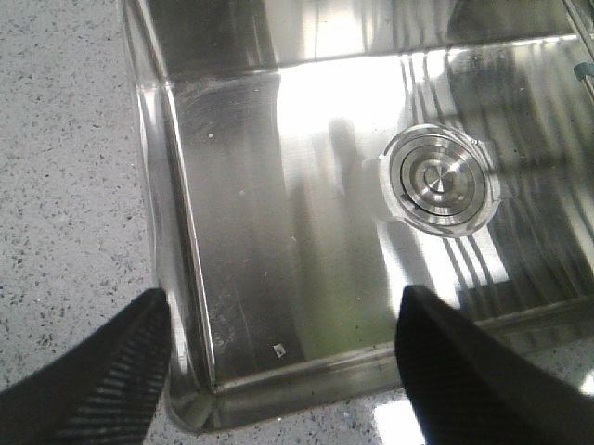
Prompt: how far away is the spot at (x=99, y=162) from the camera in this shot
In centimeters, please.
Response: Approximately 27.6cm.

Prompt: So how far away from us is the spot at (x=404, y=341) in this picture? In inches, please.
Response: Approximately 4.5in.

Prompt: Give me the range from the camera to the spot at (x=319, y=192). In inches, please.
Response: Approximately 19.1in.

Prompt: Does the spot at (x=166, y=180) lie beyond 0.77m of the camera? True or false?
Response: False.

